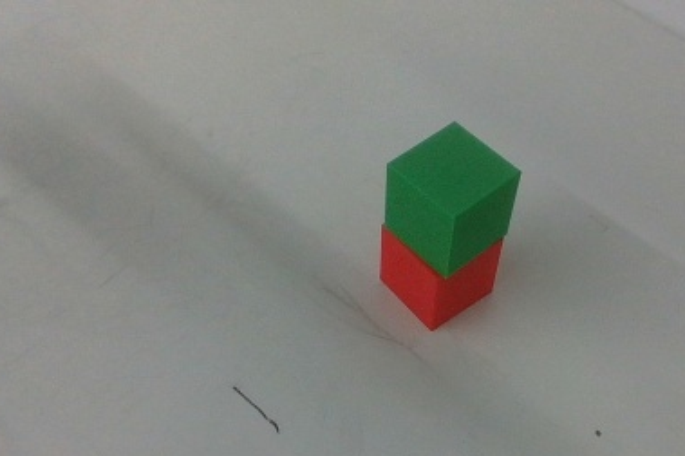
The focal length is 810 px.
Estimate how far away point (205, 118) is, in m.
0.574
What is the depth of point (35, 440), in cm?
42.9
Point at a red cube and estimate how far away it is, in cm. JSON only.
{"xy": [436, 297], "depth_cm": 45.9}
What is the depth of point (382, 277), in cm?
49.8
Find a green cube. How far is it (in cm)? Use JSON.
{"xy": [452, 181], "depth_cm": 40.9}
